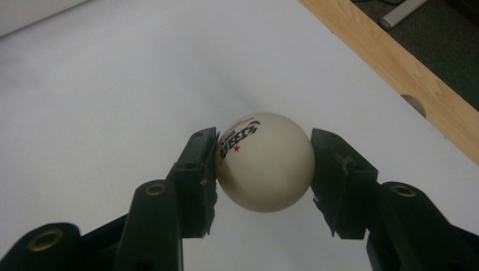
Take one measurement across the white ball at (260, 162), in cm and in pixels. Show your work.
Real size: about 3.7 cm
Opposite edges: (216, 162), (314, 162)
Size in the image = 314 - 216 = 98 px
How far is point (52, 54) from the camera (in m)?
0.28
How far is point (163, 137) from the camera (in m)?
0.27
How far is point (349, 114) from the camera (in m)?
0.31
